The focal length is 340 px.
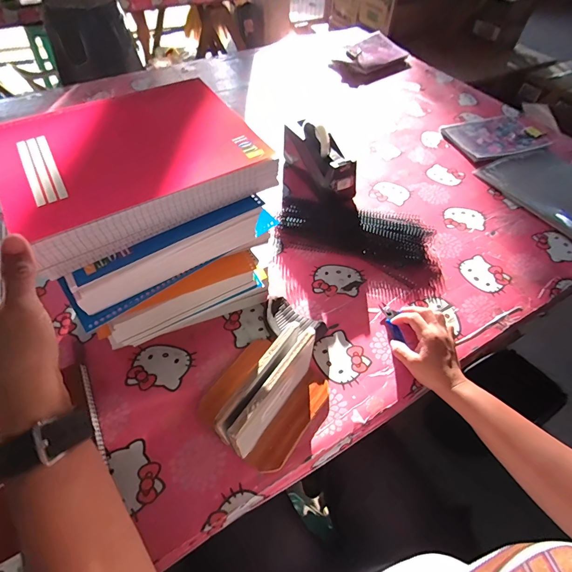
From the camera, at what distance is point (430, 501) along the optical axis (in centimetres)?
50.1

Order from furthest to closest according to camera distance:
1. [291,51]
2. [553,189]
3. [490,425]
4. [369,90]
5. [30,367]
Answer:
1. [291,51]
2. [369,90]
3. [553,189]
4. [490,425]
5. [30,367]

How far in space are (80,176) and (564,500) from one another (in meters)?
0.59

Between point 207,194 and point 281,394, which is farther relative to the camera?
point 281,394

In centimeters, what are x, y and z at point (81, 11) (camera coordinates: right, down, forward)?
(-78.5, -105.3, 129.9)

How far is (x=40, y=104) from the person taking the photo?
0.93m

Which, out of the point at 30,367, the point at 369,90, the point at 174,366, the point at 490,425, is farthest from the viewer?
the point at 369,90

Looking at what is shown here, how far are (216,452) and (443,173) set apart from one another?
740 mm

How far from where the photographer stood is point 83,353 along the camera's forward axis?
497 millimetres

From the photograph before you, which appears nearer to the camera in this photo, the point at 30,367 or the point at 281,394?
the point at 30,367

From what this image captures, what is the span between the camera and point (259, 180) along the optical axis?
1.182ft

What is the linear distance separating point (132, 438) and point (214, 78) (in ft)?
3.59

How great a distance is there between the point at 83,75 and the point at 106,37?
0.18 meters

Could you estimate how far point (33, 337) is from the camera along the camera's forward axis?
232 mm

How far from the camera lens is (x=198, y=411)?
45.8 centimetres

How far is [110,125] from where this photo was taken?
378 millimetres

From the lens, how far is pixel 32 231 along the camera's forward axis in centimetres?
28.2

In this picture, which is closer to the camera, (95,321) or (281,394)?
(95,321)

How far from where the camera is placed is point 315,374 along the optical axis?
49.5 cm

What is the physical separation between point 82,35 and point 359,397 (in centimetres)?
169.4

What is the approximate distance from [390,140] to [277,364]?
0.70m

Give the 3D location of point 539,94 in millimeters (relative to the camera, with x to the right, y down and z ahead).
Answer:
(1479, -1120, 1976)

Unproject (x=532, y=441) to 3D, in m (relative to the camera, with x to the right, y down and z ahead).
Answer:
(0.286, 0.181, 0.393)
